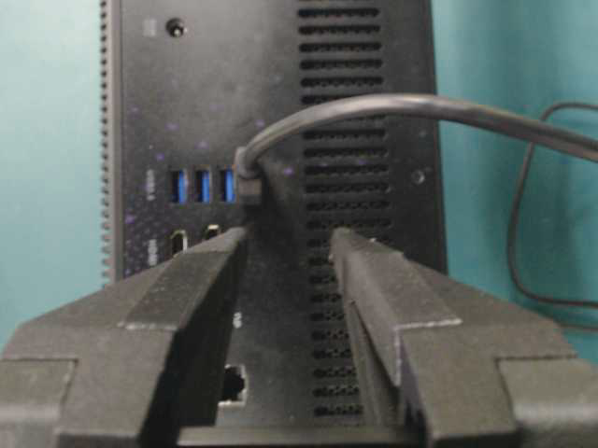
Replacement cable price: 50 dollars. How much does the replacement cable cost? The replacement cable costs 50 dollars.
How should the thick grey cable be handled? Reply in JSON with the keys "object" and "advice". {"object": "thick grey cable", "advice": "Hold it by the connector rather than pulling on the cord, and avoid bending it sharply."}
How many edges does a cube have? Twelve edges.
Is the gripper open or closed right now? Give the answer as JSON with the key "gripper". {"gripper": "open"}
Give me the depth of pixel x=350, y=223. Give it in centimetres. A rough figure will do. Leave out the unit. 21
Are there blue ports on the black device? Yes, there are.
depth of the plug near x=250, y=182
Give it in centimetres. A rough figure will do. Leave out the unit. 18
